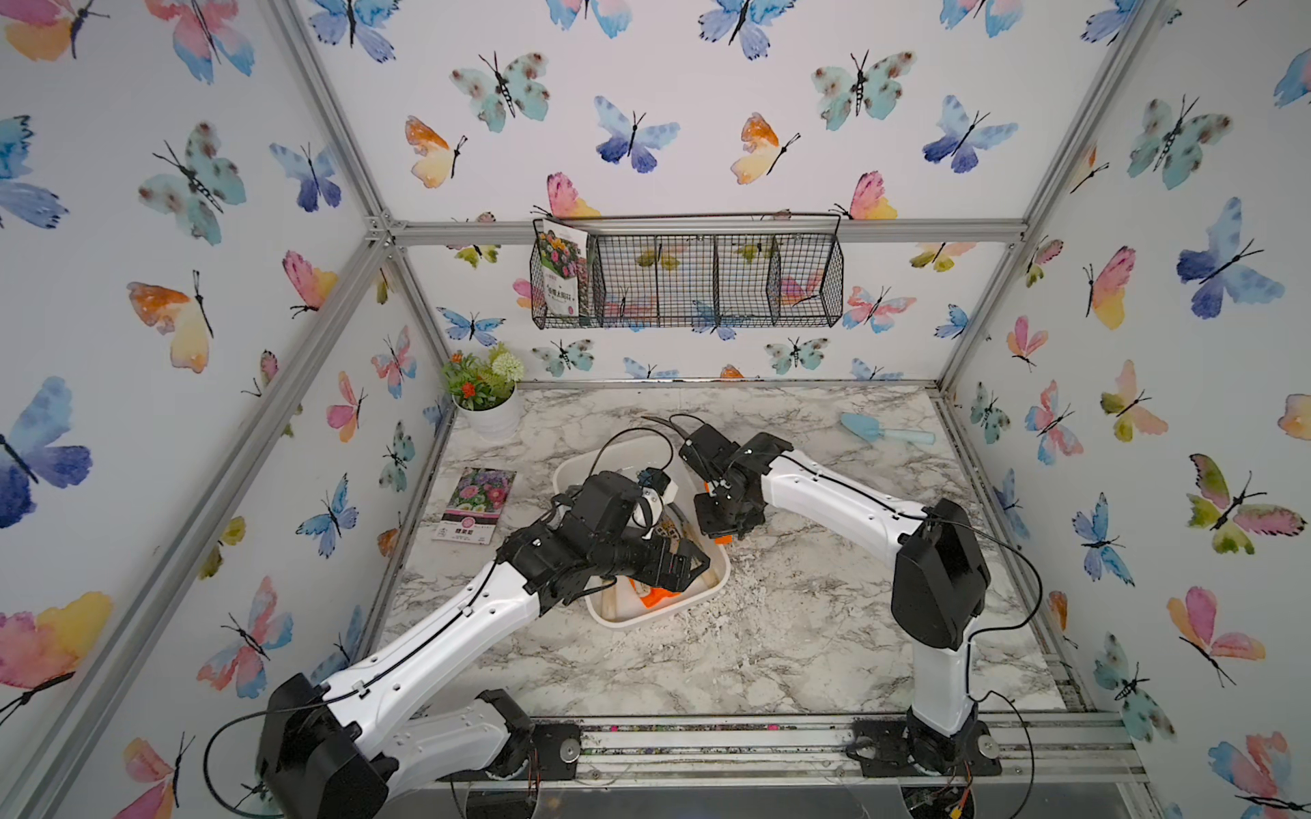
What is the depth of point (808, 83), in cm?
79.2
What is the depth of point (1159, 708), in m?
0.716
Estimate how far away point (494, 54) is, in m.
0.767
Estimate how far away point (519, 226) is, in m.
0.930
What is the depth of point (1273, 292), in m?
0.571
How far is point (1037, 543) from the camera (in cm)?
99.1
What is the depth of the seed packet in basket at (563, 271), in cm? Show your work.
Opposite edges: (563, 225), (563, 317)
True size ≈ 15.9 cm
Size in the image = 317 − 225 = 92 px
Focal length ≈ 510 px
Distance from the camera = focal length × true size ÷ size in the image = 510 × 15.9 ÷ 92 = 88.1 cm
